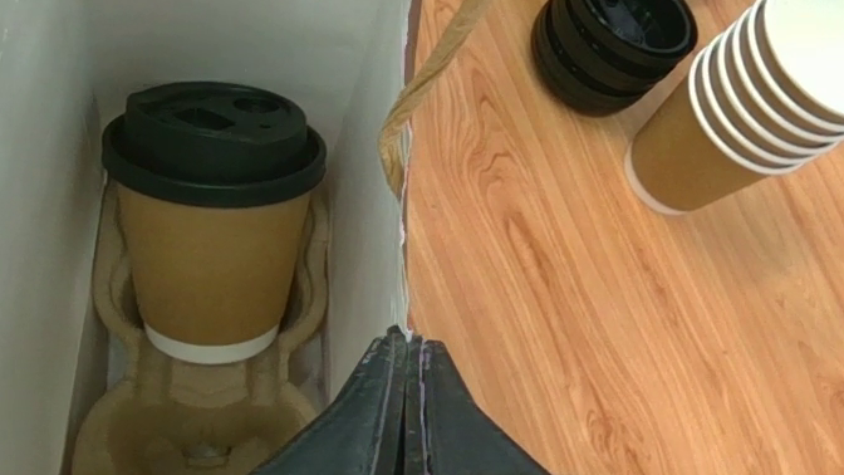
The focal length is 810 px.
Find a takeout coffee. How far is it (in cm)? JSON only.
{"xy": [212, 224], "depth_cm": 29.9}
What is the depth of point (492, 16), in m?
0.56
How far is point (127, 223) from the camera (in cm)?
31.2
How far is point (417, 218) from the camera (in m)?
0.48
